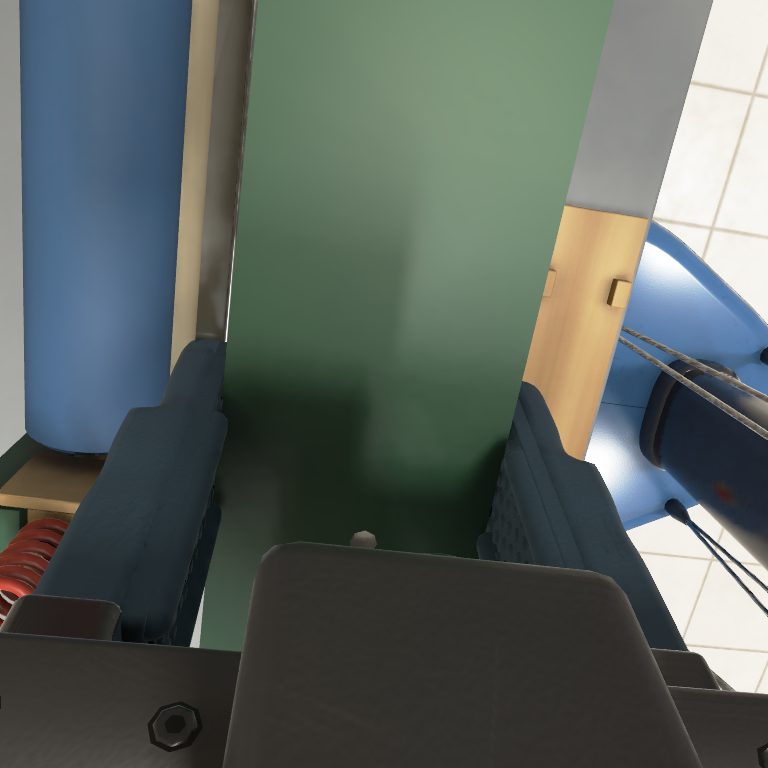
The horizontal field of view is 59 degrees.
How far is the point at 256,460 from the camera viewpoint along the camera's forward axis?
136mm

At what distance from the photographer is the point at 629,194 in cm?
39.5

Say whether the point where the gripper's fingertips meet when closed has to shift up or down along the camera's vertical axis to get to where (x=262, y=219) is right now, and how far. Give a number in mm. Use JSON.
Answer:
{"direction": "up", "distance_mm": 36}

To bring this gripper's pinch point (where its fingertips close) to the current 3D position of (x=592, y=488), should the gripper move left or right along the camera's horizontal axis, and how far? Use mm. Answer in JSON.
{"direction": "right", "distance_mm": 43}

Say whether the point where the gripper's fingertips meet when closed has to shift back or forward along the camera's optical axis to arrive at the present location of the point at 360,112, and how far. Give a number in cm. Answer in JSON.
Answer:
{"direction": "back", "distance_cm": 4.2}

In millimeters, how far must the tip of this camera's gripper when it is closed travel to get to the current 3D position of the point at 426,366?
31

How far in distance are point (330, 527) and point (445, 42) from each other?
95 millimetres

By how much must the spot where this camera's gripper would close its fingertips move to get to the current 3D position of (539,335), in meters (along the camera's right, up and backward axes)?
(0.101, 0.036, -0.258)

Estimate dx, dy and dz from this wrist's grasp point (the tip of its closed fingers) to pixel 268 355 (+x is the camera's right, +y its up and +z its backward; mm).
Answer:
(-16, 12, 29)

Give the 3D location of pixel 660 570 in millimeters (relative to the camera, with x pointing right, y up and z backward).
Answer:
(606, -409, -1484)

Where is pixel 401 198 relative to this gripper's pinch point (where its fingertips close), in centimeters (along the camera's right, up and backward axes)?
(0.9, 4.0, 3.7)

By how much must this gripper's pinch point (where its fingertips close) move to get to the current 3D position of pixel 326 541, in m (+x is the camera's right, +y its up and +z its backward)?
(-0.007, -0.027, 0.014)

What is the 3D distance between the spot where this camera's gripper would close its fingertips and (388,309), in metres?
0.037

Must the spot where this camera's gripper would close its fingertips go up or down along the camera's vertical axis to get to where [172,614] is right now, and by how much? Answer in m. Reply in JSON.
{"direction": "down", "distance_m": 0.023}

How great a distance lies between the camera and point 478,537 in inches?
5.64

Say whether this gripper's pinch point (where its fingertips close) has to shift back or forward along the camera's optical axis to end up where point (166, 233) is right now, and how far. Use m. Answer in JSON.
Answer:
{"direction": "forward", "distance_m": 0.062}

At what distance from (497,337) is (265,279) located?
45 mm

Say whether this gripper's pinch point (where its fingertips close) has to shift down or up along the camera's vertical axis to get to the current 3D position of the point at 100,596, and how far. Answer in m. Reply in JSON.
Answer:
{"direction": "down", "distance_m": 0.020}

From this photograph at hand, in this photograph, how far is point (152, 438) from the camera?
0.112 meters
